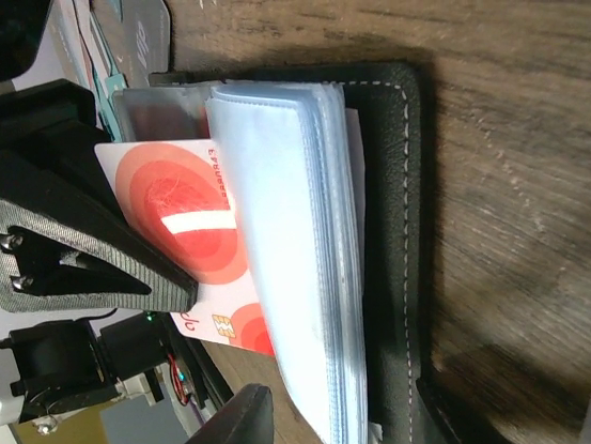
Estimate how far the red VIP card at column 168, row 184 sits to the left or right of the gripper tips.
Left: 5.6 cm
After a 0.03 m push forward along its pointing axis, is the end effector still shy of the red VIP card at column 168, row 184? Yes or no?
Yes
